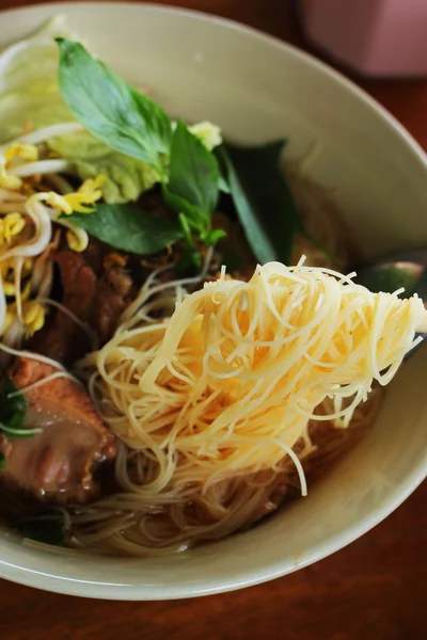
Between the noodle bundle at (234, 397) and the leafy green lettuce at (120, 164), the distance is 10.4 cm.
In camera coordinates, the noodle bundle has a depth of 29.9 cm.
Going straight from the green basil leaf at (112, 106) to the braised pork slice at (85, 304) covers 6.7 cm.
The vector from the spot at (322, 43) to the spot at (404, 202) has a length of 9.9 cm.
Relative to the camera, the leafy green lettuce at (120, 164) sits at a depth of 35.8 cm.
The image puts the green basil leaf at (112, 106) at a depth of 34.3 cm.
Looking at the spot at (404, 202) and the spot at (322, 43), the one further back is the spot at (322, 43).
